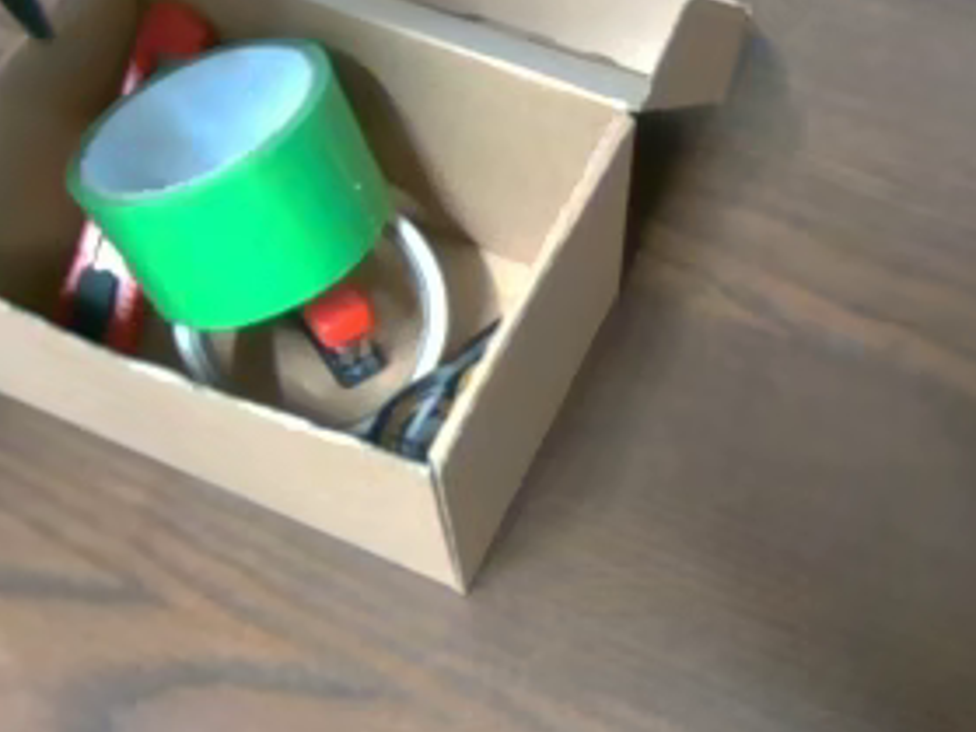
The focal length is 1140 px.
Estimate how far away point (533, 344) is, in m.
0.341
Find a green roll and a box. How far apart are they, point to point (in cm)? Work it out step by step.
Green roll: at (229, 187), depth ≈ 32.3 cm
Box: at (463, 54), depth ≈ 36.0 cm
Gap in the image plane ≈ 8.1 cm
Depth gap = 36.0 − 32.3 = 3.7 cm
Total distance = √(gap in the image plane² + depth gap²) = √(8.1² + 3.7²) = 8.9 cm
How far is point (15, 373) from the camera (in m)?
0.379
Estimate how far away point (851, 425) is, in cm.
41.4
